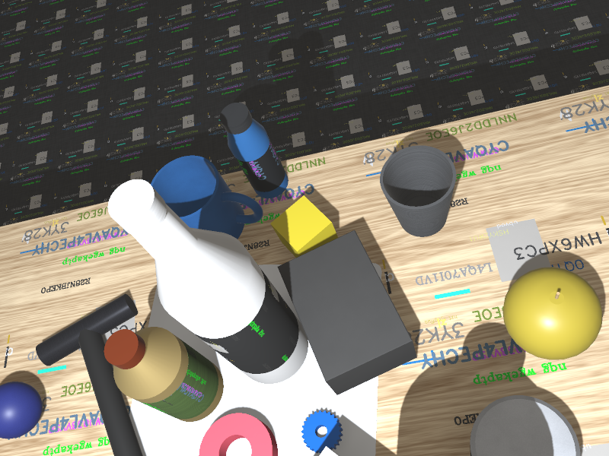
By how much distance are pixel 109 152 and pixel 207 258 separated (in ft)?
5.741

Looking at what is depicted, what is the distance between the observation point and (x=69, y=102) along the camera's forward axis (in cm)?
220.0

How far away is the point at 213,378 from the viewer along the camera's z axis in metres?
0.585

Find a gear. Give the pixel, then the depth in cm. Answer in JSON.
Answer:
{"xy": [314, 426], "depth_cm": 56.1}

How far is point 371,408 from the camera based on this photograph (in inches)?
22.25

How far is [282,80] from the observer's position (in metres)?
2.004

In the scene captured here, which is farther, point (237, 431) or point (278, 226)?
point (278, 226)

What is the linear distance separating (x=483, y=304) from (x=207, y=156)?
1.460 meters

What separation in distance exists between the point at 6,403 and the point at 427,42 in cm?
169.0

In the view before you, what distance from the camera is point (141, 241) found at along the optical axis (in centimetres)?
37.6

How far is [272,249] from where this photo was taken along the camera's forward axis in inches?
26.39

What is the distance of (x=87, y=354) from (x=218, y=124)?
1.429 metres

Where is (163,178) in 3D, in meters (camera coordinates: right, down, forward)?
(-0.154, -0.054, 0.656)

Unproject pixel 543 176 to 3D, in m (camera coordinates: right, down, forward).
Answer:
(0.251, -0.054, 0.634)

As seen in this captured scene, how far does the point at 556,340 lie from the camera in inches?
19.51

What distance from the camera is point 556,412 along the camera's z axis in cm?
49.6

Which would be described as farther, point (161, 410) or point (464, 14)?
point (464, 14)

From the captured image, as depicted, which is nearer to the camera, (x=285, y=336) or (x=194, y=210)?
(x=285, y=336)

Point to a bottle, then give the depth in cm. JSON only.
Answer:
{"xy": [164, 373], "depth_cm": 50.7}
